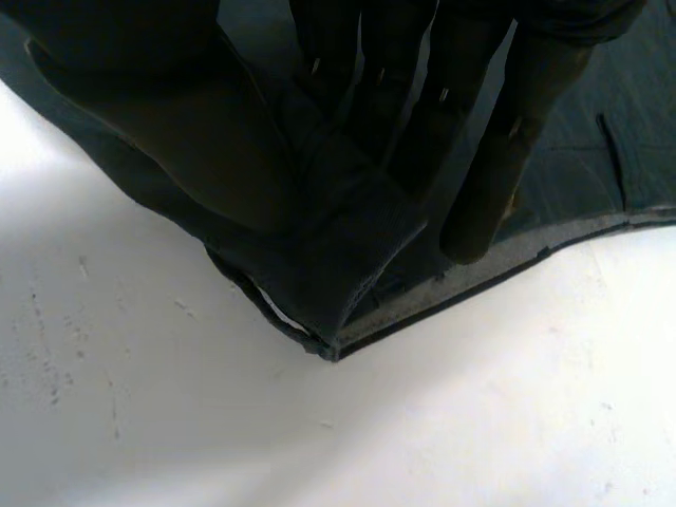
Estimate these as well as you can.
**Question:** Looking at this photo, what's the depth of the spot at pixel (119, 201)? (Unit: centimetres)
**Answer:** Somewhere near 14.4 cm.

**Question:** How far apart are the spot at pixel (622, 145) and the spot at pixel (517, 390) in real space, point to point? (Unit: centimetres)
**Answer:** approx 14.5 cm

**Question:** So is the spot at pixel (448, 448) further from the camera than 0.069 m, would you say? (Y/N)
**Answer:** Y.

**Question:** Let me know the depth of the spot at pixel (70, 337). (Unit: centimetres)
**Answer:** Depth: 13.3 cm.

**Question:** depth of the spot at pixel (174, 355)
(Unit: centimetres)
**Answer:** 13.9 cm, roughly.

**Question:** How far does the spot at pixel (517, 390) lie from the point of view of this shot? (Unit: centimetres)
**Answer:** About 17.8 cm from the camera.

